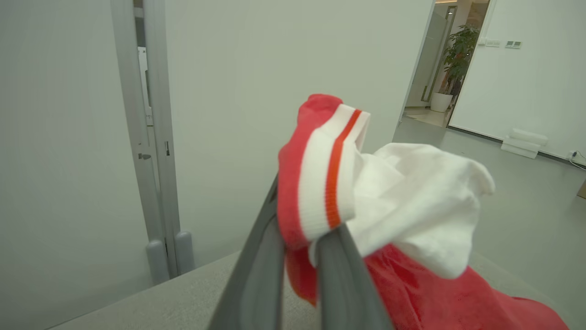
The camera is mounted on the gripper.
Q: camera to the spot at <117, 170> distance pls
A: 0.365 m
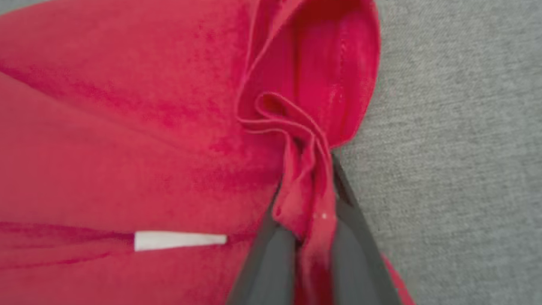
Q: camera to the spot at <139, 32> distance pls
A: 0.112 m
